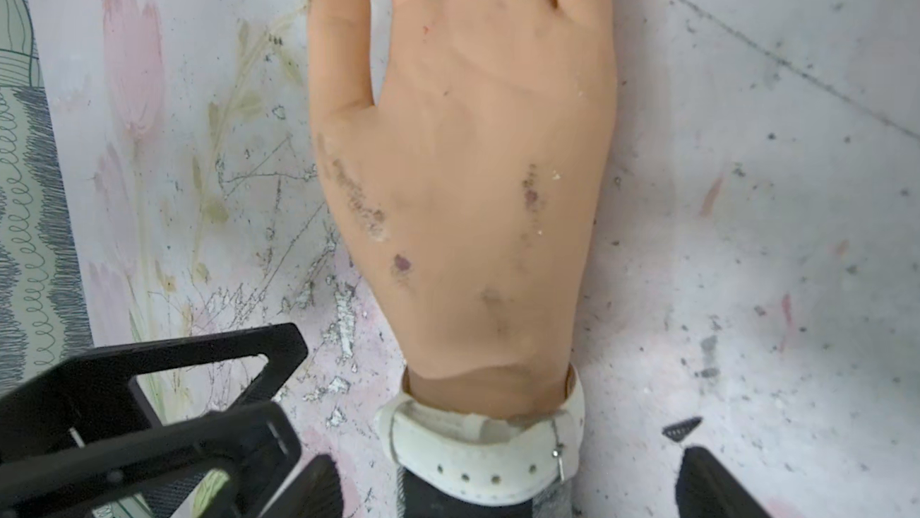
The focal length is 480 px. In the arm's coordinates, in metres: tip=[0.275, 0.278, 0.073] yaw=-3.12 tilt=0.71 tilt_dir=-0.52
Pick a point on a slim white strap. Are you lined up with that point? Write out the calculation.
Slim white strap: at (489, 462)
Spot straight below the gripper: (625, 368)
Offset right in the image ≈ -0.014 m
Offset up in the image ≈ -0.009 m
Image right, in the arm's axes = (cos(yaw), sin(yaw)) = (cos(-3.12), sin(-3.12)) = (-1.000, -0.022)
Image up, in the arm's axes = (-sin(yaw), cos(yaw)) = (0.022, -1.000)
Move = offset right · image right + offset up · image up = -0.014 · (-1.000, -0.022) + (-0.009) · (0.022, -1.000) = (0.014, 0.009) m
Goal = tip + move = (0.275, 0.278) + (0.014, 0.009) = (0.289, 0.287) m
Distance to move = √(0.014² + 0.009²) = 0.017 m
Lined up (within 0.02 m)? 0.017 < 0.02, so yes
